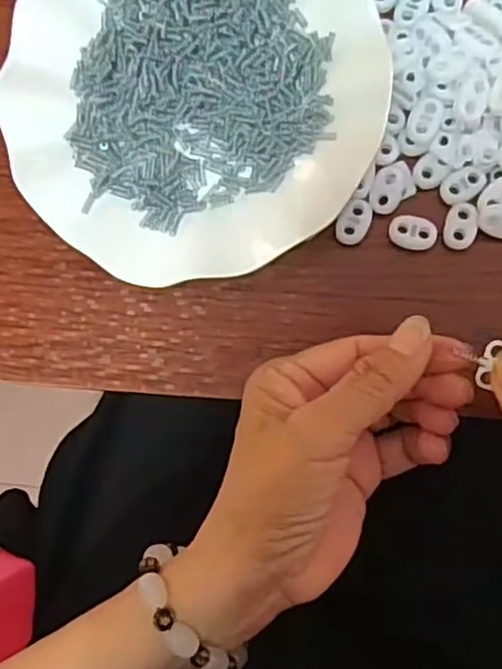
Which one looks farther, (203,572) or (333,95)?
(333,95)

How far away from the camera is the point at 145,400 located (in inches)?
18.37

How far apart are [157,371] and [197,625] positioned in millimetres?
136

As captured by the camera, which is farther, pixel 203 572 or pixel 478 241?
pixel 478 241

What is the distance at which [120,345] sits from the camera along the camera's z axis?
1.138ft

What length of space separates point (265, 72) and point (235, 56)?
18 millimetres

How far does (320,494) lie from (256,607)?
0.05 m

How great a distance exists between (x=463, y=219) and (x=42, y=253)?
21.5 cm

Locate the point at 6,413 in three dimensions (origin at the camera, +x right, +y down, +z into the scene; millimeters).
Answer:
(-325, 106, 899)

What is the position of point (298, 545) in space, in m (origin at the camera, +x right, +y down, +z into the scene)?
(0.017, 0.076, 0.239)

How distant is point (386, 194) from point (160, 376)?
14.3 centimetres

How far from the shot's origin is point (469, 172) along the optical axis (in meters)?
0.33

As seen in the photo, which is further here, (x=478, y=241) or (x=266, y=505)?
(x=478, y=241)

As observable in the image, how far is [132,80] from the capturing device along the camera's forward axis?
350mm

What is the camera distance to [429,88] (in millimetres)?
335

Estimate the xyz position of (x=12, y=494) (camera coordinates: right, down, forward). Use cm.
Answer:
(-20.5, 13.9, 57.7)

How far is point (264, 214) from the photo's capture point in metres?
0.33

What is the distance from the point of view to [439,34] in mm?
335

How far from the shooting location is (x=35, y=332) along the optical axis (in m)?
0.35

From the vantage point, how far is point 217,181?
0.35 metres

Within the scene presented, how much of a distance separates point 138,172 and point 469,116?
16.2 cm
